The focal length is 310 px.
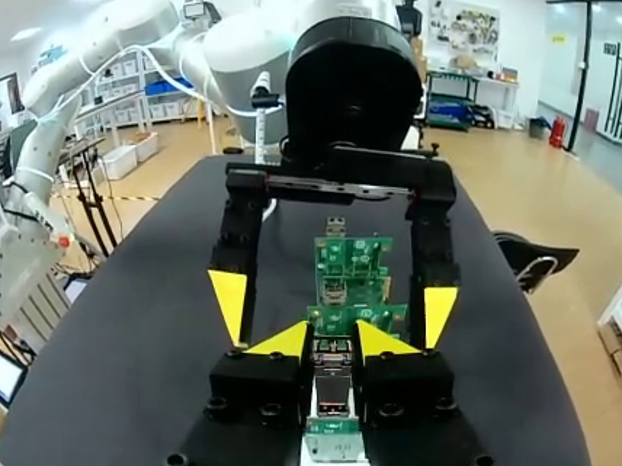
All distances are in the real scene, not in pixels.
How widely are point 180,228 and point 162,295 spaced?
0.569ft

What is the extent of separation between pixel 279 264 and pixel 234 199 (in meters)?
0.295

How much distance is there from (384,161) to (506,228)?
2006 mm

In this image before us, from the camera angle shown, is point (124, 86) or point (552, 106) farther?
point (124, 86)

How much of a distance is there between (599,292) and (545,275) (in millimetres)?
992

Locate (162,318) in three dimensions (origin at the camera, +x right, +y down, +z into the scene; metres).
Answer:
(-0.202, 0.116, 0.369)

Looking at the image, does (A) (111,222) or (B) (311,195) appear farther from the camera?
(A) (111,222)

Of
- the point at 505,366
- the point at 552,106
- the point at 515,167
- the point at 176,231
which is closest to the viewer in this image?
the point at 505,366

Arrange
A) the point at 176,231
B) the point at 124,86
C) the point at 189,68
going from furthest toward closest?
the point at 124,86 → the point at 176,231 → the point at 189,68

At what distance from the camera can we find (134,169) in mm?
2959

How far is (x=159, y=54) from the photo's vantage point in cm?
47.9

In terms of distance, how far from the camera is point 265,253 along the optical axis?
1.574ft

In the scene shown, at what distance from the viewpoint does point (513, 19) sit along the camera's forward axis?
9.514 ft

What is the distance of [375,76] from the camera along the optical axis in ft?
0.404

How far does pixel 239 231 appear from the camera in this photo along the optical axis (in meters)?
0.159

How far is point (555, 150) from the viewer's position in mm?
3005

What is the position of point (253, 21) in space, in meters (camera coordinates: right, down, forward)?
(-0.066, -0.217, 0.259)

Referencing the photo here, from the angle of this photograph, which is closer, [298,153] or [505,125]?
[298,153]

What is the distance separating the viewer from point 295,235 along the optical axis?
514mm

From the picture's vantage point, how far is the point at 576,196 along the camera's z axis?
6.672ft

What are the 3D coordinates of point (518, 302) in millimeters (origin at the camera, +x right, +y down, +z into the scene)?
(281, 102, 346)

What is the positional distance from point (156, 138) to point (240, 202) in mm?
3773

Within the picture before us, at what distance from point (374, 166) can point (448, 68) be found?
14.434 feet
